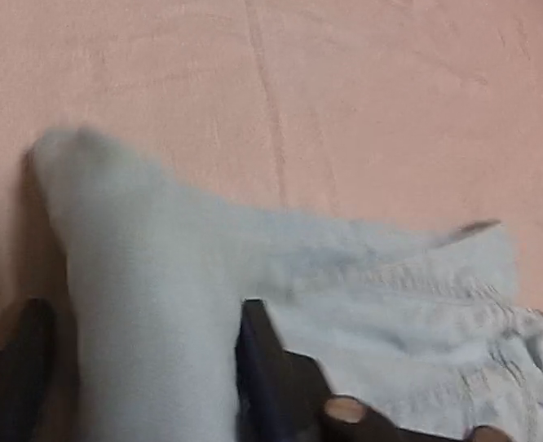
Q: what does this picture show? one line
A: A close-up of dark gripper fingers at a pale blue stitched garment lying on pink fabric.
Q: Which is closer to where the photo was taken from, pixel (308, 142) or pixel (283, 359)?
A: Pixel (283, 359)
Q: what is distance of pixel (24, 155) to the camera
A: 12.5 cm
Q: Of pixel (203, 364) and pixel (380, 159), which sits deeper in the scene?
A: Pixel (380, 159)
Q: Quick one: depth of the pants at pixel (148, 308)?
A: 10.0 cm
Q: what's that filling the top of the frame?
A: pink fabric, like a bedsheet
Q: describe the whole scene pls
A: A light blue piece of clothing, with stitched seams, is bunched up on a plain pink fabric surface. Dark gripper fingers reach in from the bottom edge, close to the garment. The left part of the garment looks smooth and a bit blurry, while the right part shows folds and seams.
